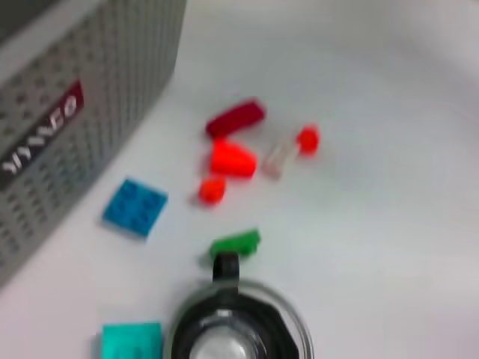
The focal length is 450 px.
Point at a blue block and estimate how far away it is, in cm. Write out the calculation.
Position in the image: (133, 209)
Edge pixels: (114, 197), (157, 217)
Size in the image = sqrt((157 - 114)^2 + (217 - 197)^2) = 47 px
Real size: about 3.1 cm
Distance from the camera = focal length * real size / size in the image = 450 * 3.1 / 47 = 29.7 cm
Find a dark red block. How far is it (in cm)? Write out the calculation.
Position in the image: (248, 114)
Edge pixels: (229, 109), (240, 129)
Size in the image = sqrt((240 - 229)^2 + (129 - 109)^2) = 23 px
Real size: about 1.8 cm
Distance from the camera = focal length * real size / size in the image = 450 * 1.8 / 23 = 35.2 cm
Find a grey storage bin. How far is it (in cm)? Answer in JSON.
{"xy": [72, 106], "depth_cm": 21.5}
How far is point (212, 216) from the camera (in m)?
0.319
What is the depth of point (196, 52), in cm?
40.2
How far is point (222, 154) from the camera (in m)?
0.330
